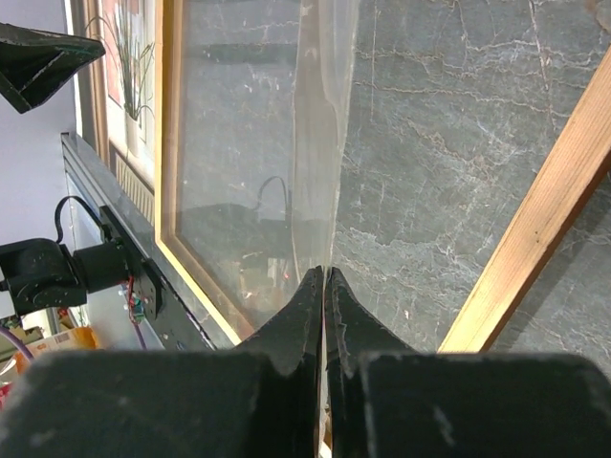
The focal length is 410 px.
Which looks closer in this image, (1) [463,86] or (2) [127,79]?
(1) [463,86]

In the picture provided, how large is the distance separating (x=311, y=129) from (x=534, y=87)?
0.14 metres

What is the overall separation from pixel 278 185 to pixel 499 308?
0.581 feet

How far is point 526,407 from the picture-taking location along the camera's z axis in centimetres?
3.0

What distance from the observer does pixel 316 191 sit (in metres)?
0.27

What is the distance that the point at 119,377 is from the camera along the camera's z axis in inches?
1.30

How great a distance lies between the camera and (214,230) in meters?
0.39

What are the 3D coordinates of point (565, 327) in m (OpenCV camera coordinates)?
(0.110, 0.042, 0.167)

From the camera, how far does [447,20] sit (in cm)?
17.5

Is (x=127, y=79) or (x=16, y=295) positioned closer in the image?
(x=127, y=79)

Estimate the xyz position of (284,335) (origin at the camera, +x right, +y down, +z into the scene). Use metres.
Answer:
(-0.004, 0.022, 0.086)

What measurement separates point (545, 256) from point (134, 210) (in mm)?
508

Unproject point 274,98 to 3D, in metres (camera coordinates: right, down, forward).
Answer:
(-0.020, -0.087, 0.278)

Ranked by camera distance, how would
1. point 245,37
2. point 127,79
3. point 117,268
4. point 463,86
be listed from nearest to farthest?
point 463,86 < point 245,37 < point 127,79 < point 117,268

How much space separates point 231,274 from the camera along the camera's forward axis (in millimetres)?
387

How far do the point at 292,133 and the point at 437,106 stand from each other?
0.364 feet

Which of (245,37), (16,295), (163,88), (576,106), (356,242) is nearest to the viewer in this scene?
(576,106)

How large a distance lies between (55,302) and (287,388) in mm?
580

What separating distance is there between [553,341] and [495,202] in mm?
66

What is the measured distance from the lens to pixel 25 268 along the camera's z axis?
0.51 m

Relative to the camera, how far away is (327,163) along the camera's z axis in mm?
258

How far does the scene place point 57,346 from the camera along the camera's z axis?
92.5 cm

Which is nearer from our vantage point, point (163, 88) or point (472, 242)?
point (472, 242)
